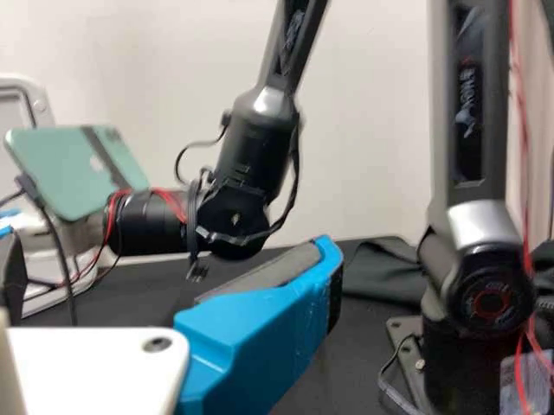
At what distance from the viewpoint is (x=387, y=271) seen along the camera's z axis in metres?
0.589

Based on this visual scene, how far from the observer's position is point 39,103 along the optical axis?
538 mm

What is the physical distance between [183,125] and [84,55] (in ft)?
0.614

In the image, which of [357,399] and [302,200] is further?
[302,200]

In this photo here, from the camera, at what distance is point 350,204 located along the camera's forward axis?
0.738 m

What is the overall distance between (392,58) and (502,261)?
51.8 cm

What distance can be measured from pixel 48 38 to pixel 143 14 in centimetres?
15.7

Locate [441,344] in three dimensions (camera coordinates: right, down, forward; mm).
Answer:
(127, 103, 298)

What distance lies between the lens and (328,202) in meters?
0.736

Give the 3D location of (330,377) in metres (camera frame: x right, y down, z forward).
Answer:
(0.056, 0.171, 0.395)

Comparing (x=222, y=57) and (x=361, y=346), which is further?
(x=222, y=57)

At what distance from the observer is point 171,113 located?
0.675 meters

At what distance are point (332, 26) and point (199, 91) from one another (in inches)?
9.76

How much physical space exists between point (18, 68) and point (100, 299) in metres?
0.399

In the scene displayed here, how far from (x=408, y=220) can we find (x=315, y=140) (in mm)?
241

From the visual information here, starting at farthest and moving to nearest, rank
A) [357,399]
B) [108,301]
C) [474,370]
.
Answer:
1. [108,301]
2. [357,399]
3. [474,370]

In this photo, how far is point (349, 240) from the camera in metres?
0.743

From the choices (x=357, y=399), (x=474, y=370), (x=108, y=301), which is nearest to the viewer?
(x=474, y=370)

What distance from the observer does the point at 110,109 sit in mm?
667

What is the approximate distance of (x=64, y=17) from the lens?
2.053 ft

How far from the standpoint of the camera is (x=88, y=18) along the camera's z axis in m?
0.628

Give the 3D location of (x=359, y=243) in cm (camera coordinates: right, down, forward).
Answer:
(15.8, 6.5, 72.3)

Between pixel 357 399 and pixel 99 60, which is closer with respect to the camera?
pixel 357 399
